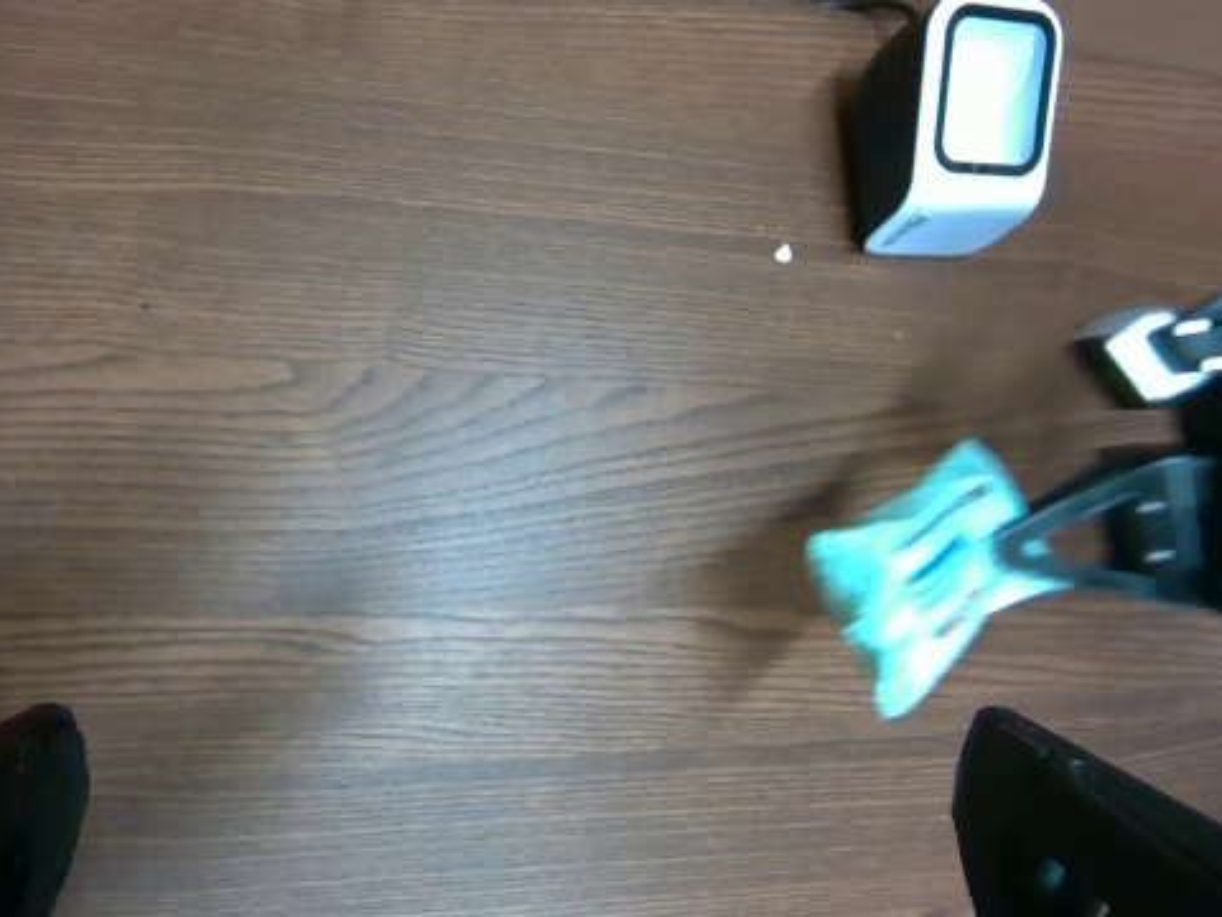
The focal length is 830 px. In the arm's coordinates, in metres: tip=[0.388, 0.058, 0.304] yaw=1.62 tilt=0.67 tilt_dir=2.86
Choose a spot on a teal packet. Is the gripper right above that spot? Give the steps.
Teal packet: at (915, 576)
Going straight down, the gripper lands at: (341, 639)
Error right in the picture ≈ 0.235 m
Error up in the picture ≈ 0.030 m
Picture right, in the arm's axes = (cos(yaw), sin(yaw)) = (cos(1.62), sin(1.62)) = (-0.049, 0.999)
Picture up, in the arm's axes = (-sin(yaw), cos(yaw)) = (-0.999, -0.049)
Move = error right × picture right + error up × picture up = 0.235 × (-0.049, 0.999) + 0.030 × (-0.999, -0.049) = (-0.041, 0.233) m
New position = tip + move = (0.388, 0.058) + (-0.041, 0.233) = (0.347, 0.291) m
Length of the move = √((-0.041)² + 0.233²) = 0.237 m
Lined up (within 0.02 m)? 0.237 ≥ 0.02, so no
